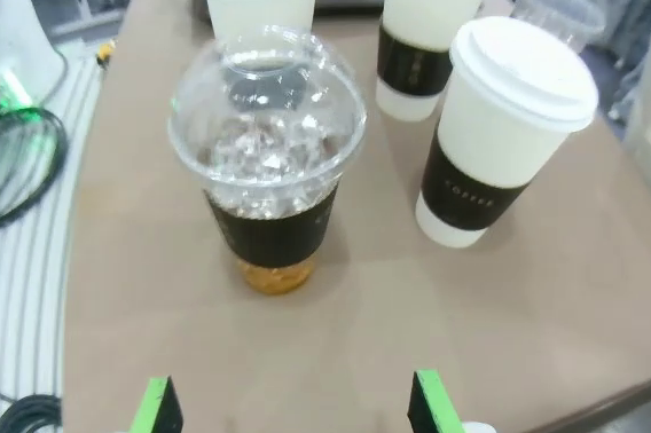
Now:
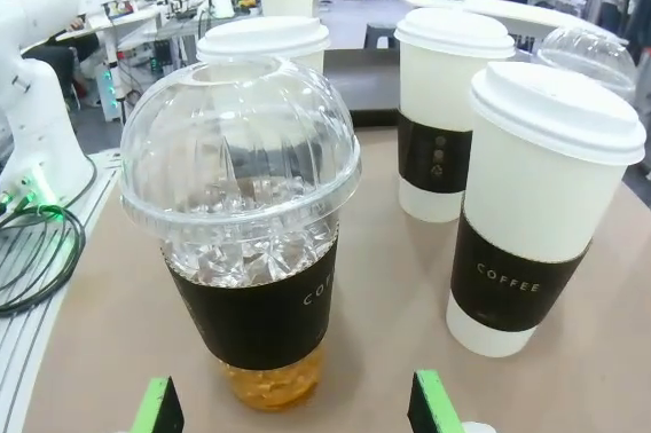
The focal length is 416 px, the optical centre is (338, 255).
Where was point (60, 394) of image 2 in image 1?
[90, 301]
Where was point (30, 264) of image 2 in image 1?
[13, 169]
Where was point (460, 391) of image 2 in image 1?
[425, 275]
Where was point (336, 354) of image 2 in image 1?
[325, 243]
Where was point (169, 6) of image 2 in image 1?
out of view
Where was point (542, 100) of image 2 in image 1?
[512, 76]
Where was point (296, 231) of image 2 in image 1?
[318, 183]
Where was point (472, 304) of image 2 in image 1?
[438, 208]
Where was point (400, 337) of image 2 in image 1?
[377, 227]
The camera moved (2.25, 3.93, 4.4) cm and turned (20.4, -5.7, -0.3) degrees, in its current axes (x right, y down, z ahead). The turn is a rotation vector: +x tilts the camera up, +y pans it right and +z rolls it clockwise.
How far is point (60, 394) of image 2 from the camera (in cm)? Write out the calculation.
Match in image 1: (90, 301)
Lens distortion: too large to triangulate
Depth by eye ≈ 22.2 cm
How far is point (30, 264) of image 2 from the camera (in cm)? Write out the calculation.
Match in image 1: (13, 169)
Lens distortion: too large to triangulate
Depth by eye ≈ 51.5 cm
